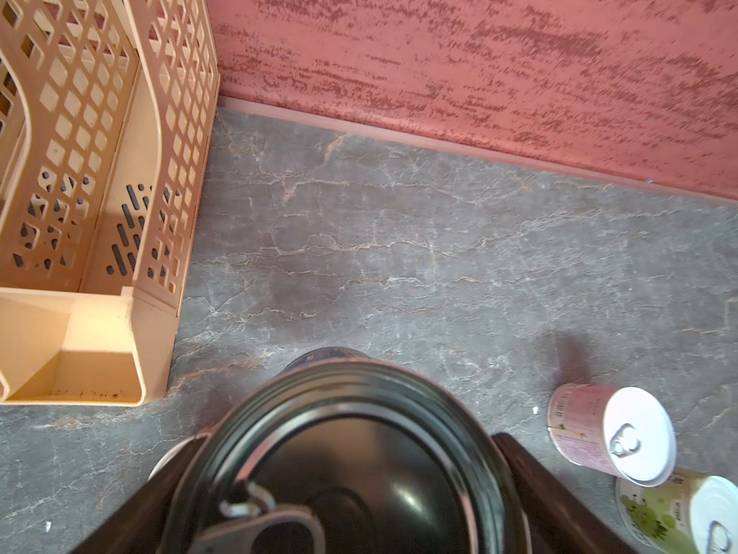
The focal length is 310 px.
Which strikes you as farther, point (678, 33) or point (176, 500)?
point (678, 33)

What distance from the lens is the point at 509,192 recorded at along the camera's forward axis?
15.98 inches

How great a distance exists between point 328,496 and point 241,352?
22.8 cm

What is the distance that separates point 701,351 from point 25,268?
0.691 m

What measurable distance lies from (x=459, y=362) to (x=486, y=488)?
26.5 centimetres

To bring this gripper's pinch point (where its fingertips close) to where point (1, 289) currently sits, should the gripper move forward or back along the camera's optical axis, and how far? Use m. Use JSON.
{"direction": "forward", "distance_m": 0.066}

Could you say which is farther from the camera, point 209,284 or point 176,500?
point 209,284

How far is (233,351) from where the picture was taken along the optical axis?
0.274 metres

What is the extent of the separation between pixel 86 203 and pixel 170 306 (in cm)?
11.1

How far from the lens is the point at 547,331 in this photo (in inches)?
14.50

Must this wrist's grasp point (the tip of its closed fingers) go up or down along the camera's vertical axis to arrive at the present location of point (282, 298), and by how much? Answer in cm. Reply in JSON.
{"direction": "up", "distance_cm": 3.0}

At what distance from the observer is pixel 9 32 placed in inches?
6.57

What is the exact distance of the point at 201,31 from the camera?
0.878 feet

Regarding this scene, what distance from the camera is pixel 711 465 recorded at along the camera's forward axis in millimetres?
382

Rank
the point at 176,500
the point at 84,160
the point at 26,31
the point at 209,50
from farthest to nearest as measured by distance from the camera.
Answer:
1. the point at 209,50
2. the point at 84,160
3. the point at 26,31
4. the point at 176,500

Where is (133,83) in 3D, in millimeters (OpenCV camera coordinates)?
(-242, -185, 300)

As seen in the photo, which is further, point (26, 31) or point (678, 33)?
point (678, 33)

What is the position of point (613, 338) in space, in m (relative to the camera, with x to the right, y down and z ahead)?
(0.288, 0.068, 0.390)

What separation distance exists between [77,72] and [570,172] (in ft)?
1.789

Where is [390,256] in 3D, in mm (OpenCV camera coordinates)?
(22, -21, 340)

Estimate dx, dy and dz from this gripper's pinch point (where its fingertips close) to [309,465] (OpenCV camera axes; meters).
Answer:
(-0.008, -0.008, -0.021)

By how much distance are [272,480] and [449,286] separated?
11.86 inches

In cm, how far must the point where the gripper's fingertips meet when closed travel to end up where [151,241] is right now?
19.3

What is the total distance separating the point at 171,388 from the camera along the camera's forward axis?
25.3 cm

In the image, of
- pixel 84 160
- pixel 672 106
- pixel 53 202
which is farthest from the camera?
pixel 672 106

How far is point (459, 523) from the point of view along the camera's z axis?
0.247ft

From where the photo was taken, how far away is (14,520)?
0.207 m
